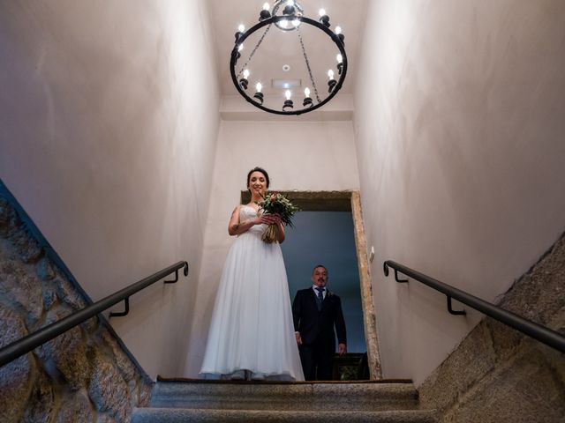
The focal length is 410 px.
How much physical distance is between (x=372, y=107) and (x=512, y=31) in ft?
8.94

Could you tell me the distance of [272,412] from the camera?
2.16 metres

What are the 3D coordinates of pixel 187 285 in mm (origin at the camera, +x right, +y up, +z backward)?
(-856, -673, -3727)

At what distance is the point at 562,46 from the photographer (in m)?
1.22

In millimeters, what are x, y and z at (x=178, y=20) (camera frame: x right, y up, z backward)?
(-857, 1578, -3412)

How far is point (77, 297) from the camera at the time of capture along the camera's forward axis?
1682mm

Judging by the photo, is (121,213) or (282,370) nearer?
(121,213)

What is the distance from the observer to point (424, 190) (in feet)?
8.07

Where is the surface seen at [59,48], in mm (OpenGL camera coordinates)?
(-856, 625, -1586)

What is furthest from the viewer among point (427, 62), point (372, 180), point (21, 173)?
point (372, 180)

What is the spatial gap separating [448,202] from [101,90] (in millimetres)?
1765

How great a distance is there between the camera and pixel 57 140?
1552mm

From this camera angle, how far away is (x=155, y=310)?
2.71 meters

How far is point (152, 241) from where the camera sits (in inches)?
104

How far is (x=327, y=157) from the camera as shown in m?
5.35

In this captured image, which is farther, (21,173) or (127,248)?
(127,248)

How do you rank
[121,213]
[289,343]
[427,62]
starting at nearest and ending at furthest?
1. [121,213]
2. [427,62]
3. [289,343]

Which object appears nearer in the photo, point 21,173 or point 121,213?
point 21,173

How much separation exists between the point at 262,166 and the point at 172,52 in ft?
7.38

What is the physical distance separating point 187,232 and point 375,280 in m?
1.80

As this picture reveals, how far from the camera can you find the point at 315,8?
4895 mm

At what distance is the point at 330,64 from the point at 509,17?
4.16 m

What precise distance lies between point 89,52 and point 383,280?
2.74 meters
